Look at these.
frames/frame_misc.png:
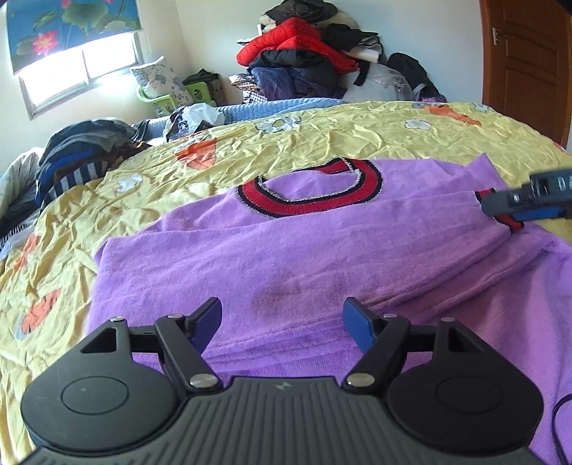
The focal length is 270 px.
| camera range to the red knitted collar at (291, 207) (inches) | 10.7 |
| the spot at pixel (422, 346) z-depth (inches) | 3.4 |
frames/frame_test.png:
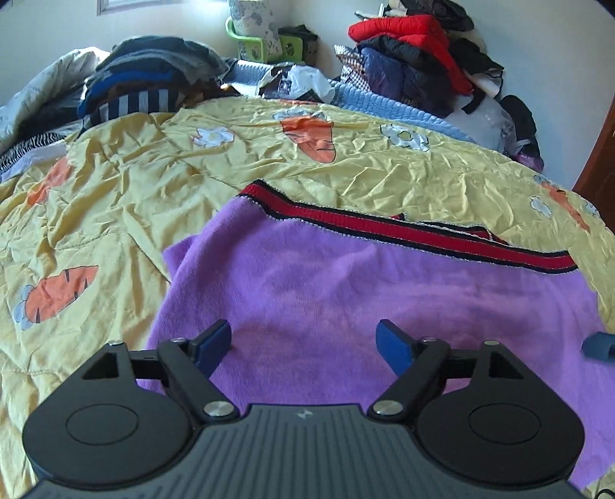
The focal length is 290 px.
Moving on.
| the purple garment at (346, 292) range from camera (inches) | 7.8 |
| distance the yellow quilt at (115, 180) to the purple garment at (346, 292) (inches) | 11.0 |
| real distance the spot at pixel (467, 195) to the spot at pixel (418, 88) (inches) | 40.9 |
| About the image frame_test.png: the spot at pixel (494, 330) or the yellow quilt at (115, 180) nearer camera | spot at pixel (494, 330) |
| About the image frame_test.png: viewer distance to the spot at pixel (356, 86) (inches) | 48.8 |
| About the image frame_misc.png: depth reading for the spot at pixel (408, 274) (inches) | 7.0 |
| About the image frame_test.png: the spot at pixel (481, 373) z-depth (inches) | 2.6 |
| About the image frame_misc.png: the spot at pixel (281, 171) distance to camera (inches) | 14.2 |
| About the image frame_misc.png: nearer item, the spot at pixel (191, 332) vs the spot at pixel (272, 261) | spot at pixel (191, 332) |
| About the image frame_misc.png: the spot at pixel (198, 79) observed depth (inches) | 79.2 |
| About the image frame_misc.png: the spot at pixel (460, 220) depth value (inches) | 8.3 |
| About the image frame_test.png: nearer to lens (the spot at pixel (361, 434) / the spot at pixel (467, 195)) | spot at pixel (361, 434) |
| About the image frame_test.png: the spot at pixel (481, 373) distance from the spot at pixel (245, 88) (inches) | 32.4 |
